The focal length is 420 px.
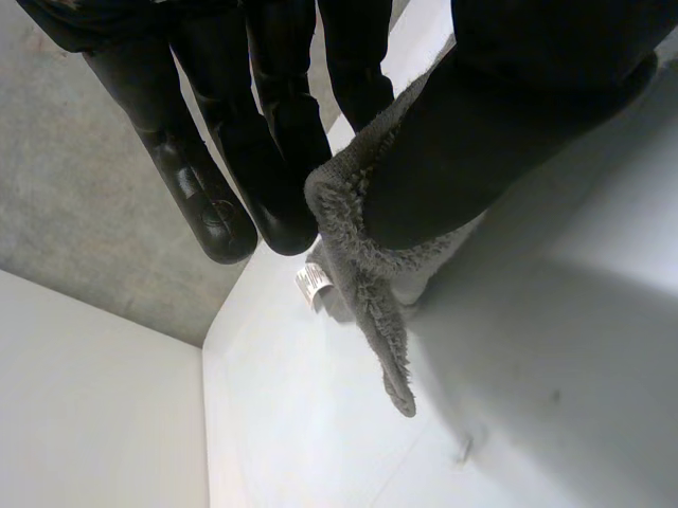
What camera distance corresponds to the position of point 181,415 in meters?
0.533

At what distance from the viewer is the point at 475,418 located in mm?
216

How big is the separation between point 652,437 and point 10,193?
2.492 feet

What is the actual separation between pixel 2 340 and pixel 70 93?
0.347 metres

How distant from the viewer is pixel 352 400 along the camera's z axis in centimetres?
30.7

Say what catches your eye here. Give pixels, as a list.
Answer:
- label (313,284)

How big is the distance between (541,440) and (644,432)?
0.040 metres

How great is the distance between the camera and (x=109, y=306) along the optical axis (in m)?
0.690

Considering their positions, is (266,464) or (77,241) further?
(77,241)

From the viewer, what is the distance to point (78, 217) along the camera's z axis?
0.635 meters

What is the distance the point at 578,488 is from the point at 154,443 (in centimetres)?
44.0

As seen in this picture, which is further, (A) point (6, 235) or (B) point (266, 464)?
(A) point (6, 235)

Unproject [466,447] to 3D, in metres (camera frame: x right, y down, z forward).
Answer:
(0.065, 0.097, 0.212)

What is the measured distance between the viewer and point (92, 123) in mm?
605

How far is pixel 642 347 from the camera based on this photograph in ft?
0.565

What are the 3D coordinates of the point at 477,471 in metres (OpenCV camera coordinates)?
(0.067, 0.105, 0.202)

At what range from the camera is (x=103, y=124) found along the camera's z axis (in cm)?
60.9
